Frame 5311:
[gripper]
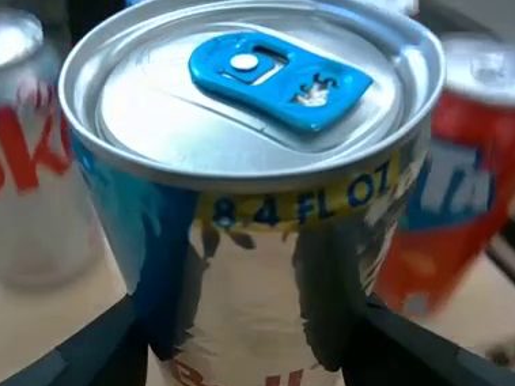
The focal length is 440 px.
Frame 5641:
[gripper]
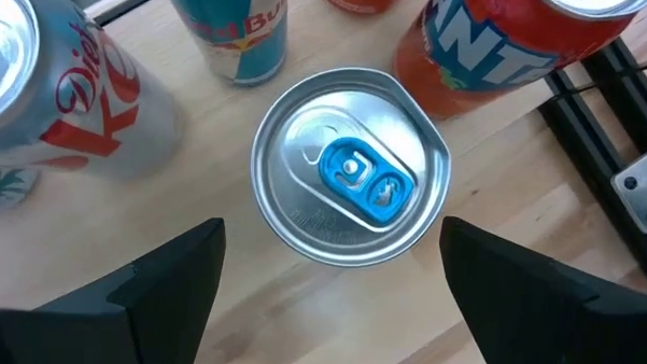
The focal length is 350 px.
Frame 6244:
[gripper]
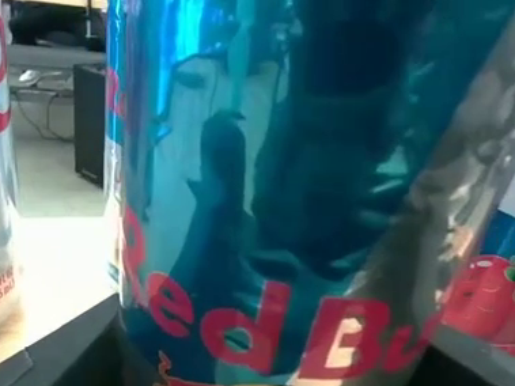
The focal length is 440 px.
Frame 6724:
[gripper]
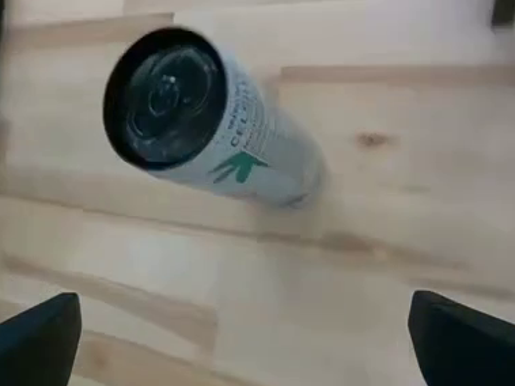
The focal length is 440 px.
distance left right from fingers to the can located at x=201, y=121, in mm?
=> The horizontal offset in the image from the tool tip to the can located at x=201, y=121 is 14mm left.
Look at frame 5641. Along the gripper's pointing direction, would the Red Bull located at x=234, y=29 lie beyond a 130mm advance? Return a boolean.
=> false
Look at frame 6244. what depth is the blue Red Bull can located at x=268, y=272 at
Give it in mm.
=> The depth of the blue Red Bull can located at x=268, y=272 is 57mm.
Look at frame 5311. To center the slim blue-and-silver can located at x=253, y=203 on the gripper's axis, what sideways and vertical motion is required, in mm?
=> To center the slim blue-and-silver can located at x=253, y=203 on the tool axis, the gripper moves 5mm left and 40mm up.
